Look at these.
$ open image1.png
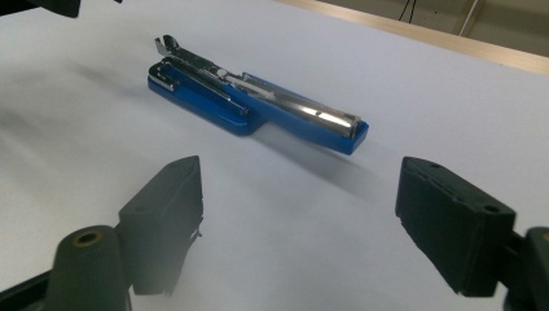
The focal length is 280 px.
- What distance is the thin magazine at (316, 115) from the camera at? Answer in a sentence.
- The depth is 0.185 m.
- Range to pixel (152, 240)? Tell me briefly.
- About 0.067 m.
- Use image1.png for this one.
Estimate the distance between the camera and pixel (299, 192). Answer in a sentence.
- I'd estimate 0.188 m.
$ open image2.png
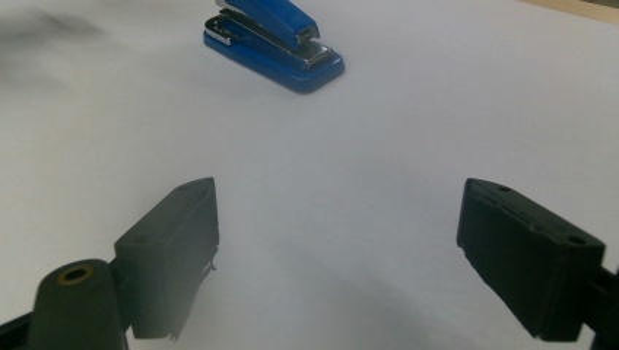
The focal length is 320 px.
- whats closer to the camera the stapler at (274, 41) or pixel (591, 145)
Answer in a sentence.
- The nearer one is pixel (591, 145).
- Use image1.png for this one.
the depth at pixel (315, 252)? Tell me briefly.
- About 0.159 m from the camera.
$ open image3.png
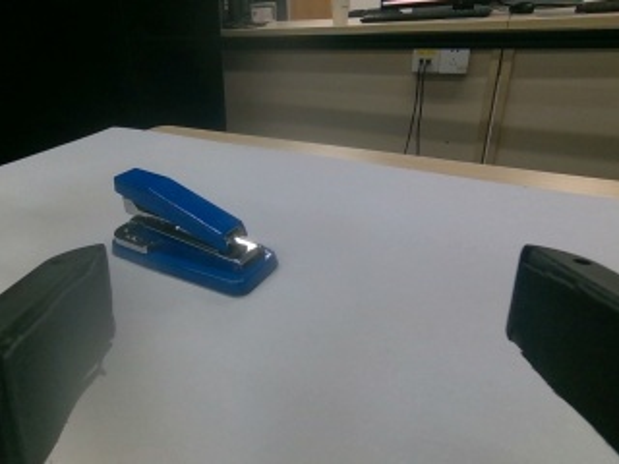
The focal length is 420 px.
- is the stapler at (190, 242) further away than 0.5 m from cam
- no
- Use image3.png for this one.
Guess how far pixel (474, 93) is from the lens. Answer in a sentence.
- The camera is 1.415 m from pixel (474, 93).
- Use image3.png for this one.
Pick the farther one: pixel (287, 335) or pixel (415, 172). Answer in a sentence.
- Pixel (415, 172) is the farther one.
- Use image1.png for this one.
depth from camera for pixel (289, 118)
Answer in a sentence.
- I'd estimate 0.194 m.
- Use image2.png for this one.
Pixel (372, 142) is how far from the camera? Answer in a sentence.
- I'd estimate 0.195 m.
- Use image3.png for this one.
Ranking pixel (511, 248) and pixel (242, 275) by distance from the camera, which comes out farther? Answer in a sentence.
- Pixel (511, 248) sits farther back.
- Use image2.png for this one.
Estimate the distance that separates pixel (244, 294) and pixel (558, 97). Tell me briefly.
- Looks like 0.239 m.
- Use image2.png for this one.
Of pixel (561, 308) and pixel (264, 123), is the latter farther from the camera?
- yes
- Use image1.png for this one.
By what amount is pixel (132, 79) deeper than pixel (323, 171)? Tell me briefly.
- Around 0.087 m, I think.
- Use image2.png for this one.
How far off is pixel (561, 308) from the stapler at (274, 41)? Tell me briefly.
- Somewhere around 0.230 m.
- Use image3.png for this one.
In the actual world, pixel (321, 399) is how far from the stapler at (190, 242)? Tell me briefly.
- Just about 0.146 m.
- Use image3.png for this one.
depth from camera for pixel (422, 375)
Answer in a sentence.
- Pixel (422, 375) sits about 0.214 m away.
